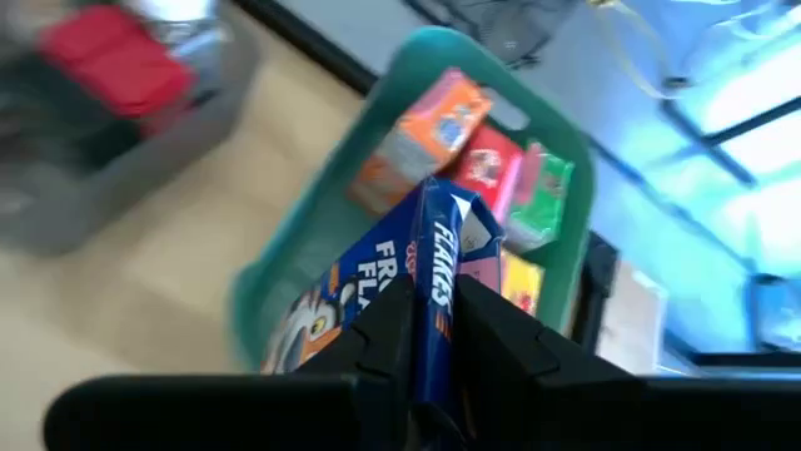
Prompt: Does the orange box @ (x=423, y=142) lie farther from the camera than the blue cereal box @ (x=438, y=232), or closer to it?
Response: farther

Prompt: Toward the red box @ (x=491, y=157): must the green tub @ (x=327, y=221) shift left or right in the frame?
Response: right

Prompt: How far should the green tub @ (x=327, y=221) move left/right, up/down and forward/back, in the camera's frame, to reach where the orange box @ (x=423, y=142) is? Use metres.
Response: right by 0.075 meters, up by 0.049 meters, back by 0.081 meters

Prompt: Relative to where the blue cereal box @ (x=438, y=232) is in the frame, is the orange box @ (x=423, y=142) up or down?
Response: up

